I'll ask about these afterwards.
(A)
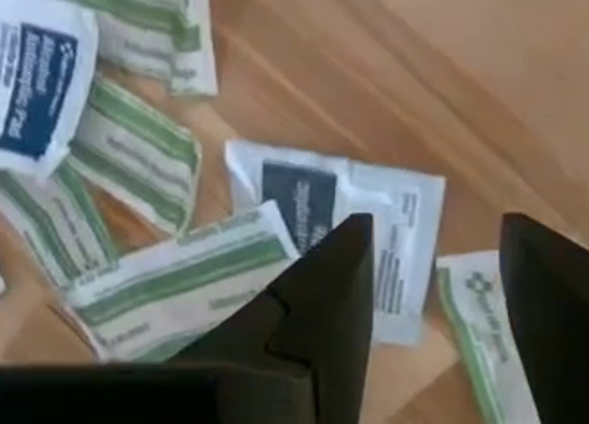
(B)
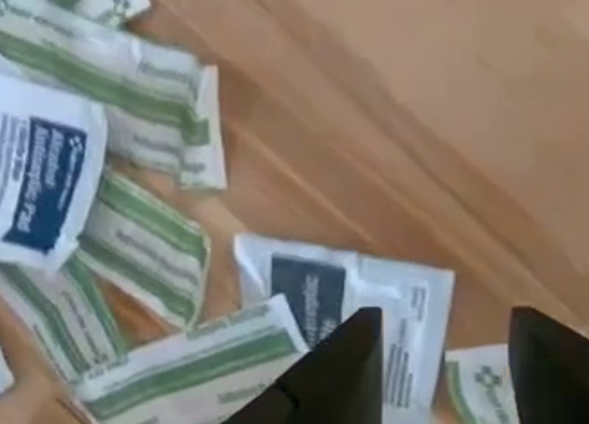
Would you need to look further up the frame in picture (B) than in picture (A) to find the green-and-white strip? no
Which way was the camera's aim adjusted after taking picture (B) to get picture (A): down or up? down
